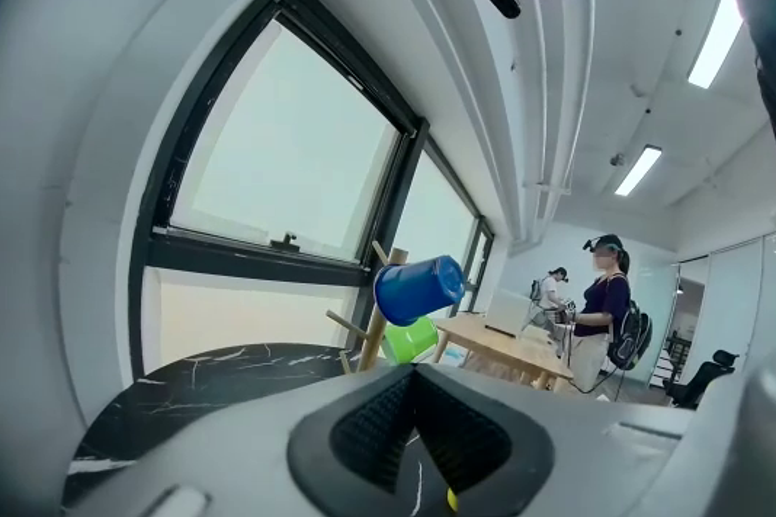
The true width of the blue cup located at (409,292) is 0.05 meters.
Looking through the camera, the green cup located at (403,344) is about 0.29 meters away.
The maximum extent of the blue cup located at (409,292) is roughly 0.09 meters.
